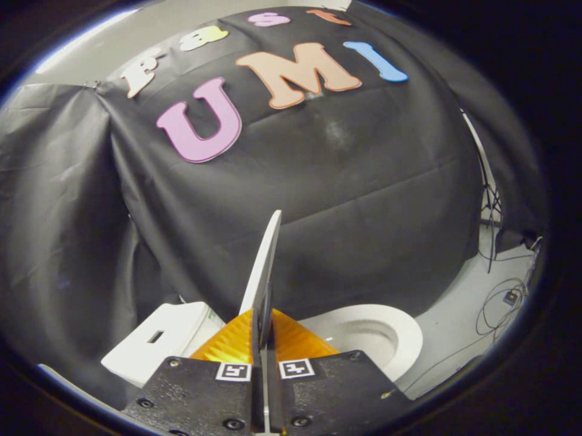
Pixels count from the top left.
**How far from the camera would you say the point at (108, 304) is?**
11 inches.

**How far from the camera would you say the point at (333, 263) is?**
22 inches.

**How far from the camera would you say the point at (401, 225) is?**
21 inches.

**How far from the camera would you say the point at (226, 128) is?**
20 inches.

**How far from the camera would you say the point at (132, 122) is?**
22 inches.

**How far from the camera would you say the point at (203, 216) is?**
22 inches.

